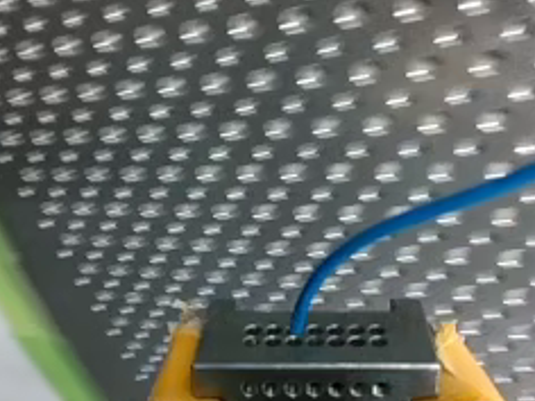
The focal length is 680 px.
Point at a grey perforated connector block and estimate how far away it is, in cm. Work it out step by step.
Position in the image: (347, 372)
Edge pixels: (195, 361), (436, 358)
Size in the image = √((436 − 195)² + (361 − 358)²) = 241 px
Actual size ≈ 4.3 cm
Distance = focal length × actual size ÷ size in the image = 680 × 4.3 ÷ 241 = 12.1 cm
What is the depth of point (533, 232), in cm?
24.9
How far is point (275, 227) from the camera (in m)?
0.295
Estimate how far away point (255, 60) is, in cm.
24.2
